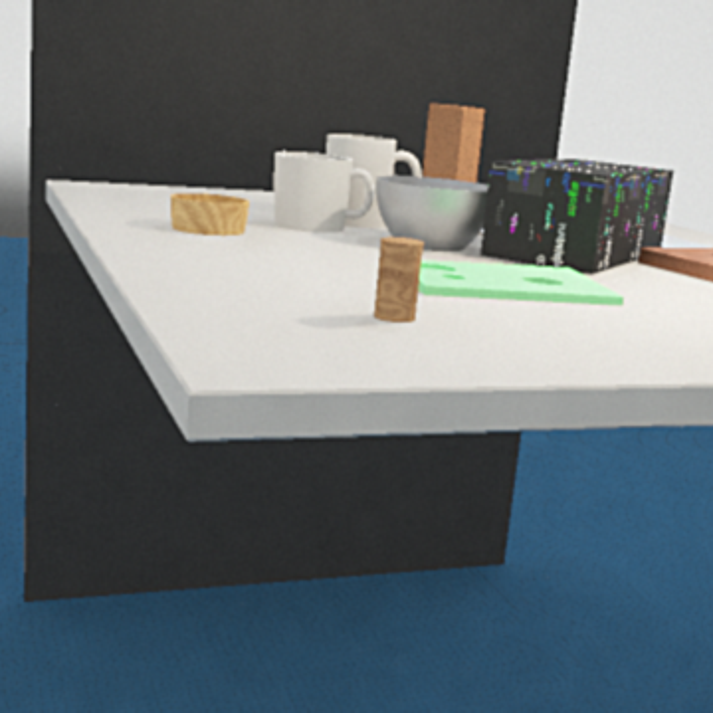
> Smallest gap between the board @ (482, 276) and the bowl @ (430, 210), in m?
0.098 m.
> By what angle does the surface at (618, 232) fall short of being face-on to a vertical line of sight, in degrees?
90°.
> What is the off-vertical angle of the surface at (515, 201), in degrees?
0°.
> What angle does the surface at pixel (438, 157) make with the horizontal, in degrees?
90°.
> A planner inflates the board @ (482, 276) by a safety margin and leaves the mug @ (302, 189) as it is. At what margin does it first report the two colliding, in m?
0.210 m.
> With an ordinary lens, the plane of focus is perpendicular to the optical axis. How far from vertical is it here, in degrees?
14°.
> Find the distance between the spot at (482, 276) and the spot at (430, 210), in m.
0.171 m.
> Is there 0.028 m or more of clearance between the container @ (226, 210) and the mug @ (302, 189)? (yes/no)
Yes.
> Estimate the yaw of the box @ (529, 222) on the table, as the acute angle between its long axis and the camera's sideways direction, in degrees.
59°.
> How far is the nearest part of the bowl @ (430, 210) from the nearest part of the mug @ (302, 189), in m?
0.020 m.
